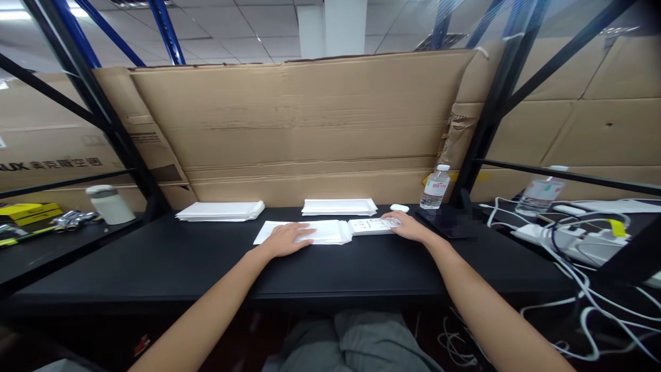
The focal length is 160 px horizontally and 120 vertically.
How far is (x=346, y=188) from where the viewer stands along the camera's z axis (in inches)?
25.13

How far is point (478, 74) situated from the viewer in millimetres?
461

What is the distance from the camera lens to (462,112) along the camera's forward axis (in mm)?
511

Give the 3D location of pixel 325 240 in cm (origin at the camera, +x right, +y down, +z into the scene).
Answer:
(-1.4, 18.9, 43.4)

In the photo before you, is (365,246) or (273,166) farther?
(273,166)

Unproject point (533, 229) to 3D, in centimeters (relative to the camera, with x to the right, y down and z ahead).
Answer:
(54.7, 15.4, 47.3)

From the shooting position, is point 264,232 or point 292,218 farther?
point 292,218

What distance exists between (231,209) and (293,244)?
0.315 meters

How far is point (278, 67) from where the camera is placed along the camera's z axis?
16.98 inches

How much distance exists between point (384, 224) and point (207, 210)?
1.919ft

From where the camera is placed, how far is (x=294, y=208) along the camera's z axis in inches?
25.75

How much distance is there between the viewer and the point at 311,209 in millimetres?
563

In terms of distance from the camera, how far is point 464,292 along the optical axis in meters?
0.283

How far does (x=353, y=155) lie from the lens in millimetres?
583

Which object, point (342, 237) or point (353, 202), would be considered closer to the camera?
point (342, 237)

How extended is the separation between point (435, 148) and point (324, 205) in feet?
1.536

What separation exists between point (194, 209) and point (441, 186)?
846 millimetres

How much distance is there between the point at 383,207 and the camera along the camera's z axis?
61.0cm

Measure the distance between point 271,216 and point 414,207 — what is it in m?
0.536

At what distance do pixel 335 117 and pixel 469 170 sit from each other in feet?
1.721

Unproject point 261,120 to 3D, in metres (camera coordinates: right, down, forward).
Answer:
(-0.221, -0.273, 0.509)
